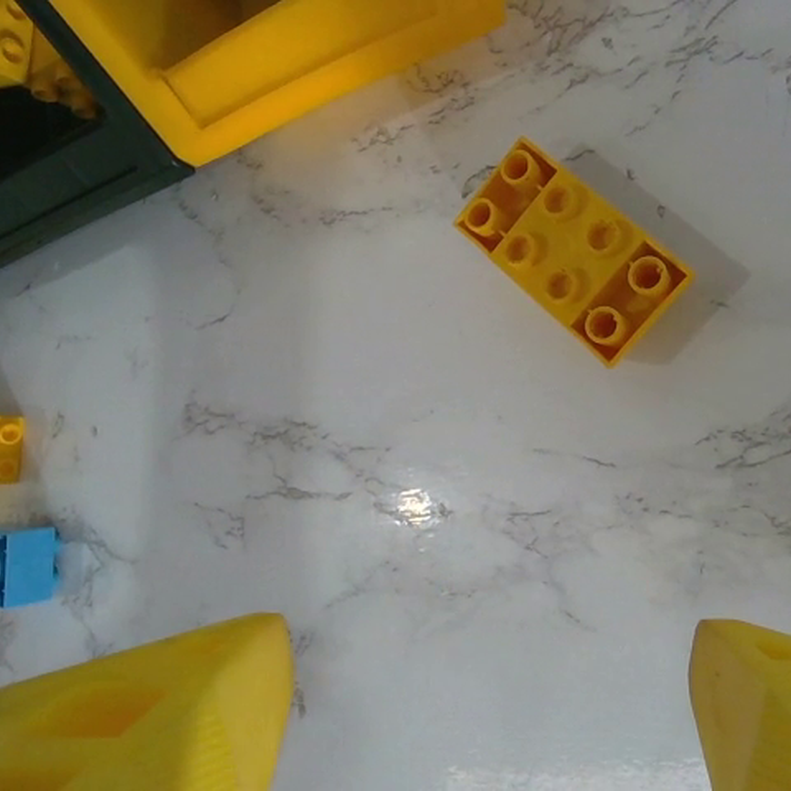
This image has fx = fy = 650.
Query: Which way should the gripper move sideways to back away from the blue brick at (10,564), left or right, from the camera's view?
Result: right
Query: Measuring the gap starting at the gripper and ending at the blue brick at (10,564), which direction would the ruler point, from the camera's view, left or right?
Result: left
